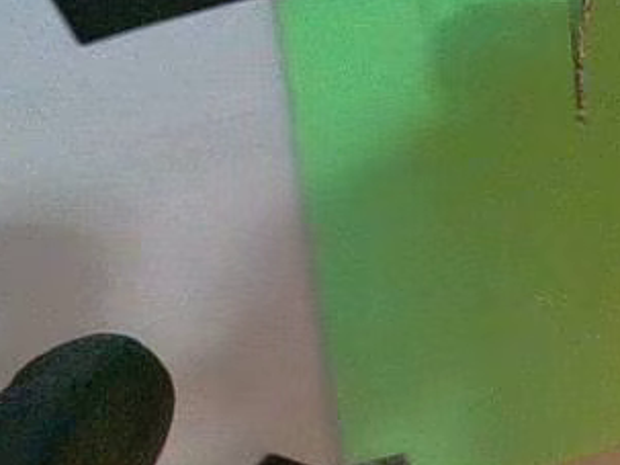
Question: What depth does the camera see the spot at pixel (168, 267) at (millimetres)? Just the number.
Answer: 307

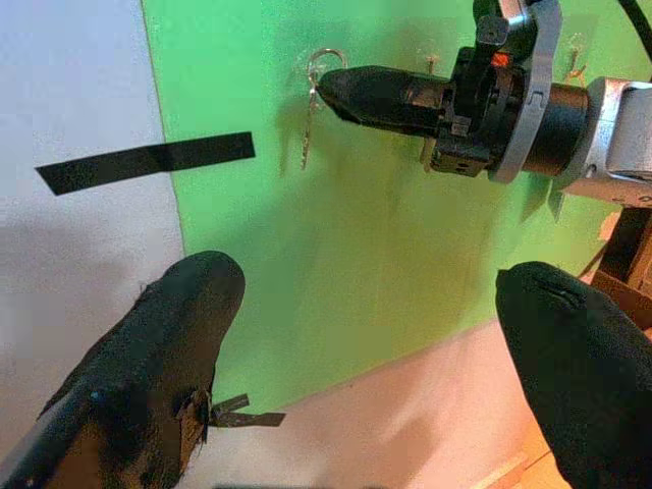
Question: What depth does the camera see the spot at pixel (393, 226) at (millimetres)? Just the number.
Answer: 358

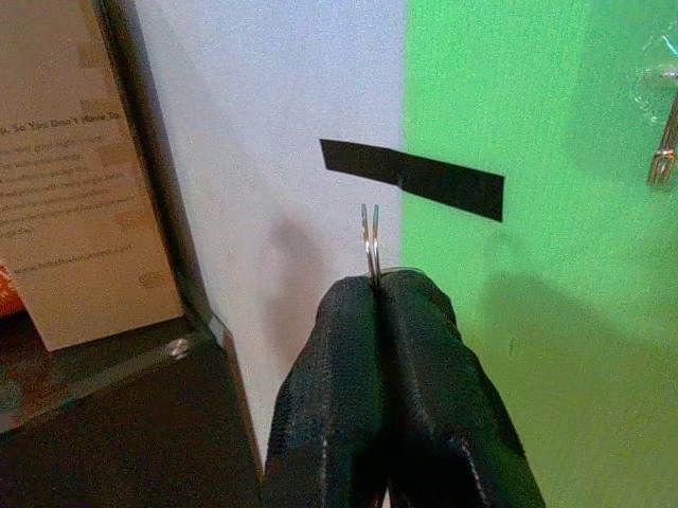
Question: What depth does the camera see the spot at pixel (304, 133) at (millimetres)? Just the number.
Answer: 253

